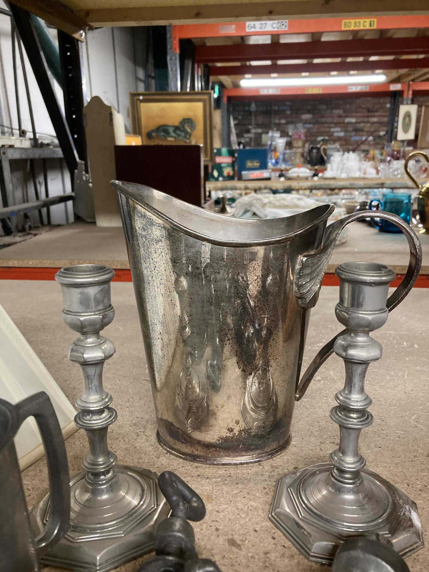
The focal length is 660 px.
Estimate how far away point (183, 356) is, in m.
0.553
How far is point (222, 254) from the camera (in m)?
0.523
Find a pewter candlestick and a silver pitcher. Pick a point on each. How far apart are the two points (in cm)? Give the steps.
Pewter candlestick: pixel (345, 480), depth ≈ 51.3 cm
Silver pitcher: pixel (230, 318), depth ≈ 53.6 cm
Gap in the image plane ≈ 15.2 cm
Depth gap = 53.6 - 51.3 = 2.3 cm
Distance = √(gap in the image plane² + depth gap²) = √(15.2² + 2.3²) = 15.4 cm
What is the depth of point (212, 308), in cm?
53.5
